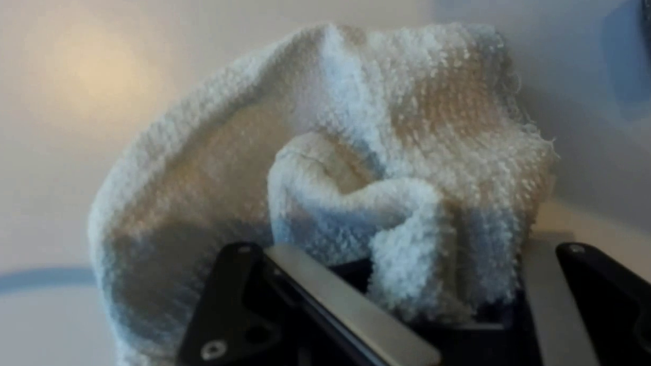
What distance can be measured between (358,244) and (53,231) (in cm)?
9.8

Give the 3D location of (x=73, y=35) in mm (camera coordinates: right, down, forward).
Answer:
(-80, -47, 125)

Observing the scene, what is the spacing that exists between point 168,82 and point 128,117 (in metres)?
0.02

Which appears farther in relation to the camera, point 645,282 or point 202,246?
point 202,246

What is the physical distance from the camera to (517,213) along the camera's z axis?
107 millimetres

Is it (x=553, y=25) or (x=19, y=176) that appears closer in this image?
(x=19, y=176)

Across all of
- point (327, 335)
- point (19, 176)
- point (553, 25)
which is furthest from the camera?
point (553, 25)

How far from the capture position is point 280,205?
5.09 inches

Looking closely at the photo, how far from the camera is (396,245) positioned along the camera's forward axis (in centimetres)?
10.9

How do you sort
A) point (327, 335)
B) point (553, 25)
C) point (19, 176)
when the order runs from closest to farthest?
1. point (327, 335)
2. point (19, 176)
3. point (553, 25)

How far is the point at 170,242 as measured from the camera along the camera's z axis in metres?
0.12

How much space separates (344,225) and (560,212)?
0.354 ft

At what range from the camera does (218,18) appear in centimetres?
13.4

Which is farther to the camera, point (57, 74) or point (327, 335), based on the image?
point (57, 74)

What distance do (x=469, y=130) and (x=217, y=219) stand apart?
0.09 metres

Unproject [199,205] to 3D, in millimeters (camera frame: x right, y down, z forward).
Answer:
(-41, 7, 126)

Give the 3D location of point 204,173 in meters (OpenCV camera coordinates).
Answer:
(-0.040, -0.003, 0.128)

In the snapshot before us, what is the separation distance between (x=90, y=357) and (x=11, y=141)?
0.07 metres

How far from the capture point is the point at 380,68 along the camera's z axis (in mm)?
129

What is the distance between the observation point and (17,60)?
12.2cm

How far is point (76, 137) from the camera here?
0.13m

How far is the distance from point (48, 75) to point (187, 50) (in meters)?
0.04

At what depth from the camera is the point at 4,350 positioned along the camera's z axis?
12.5 cm
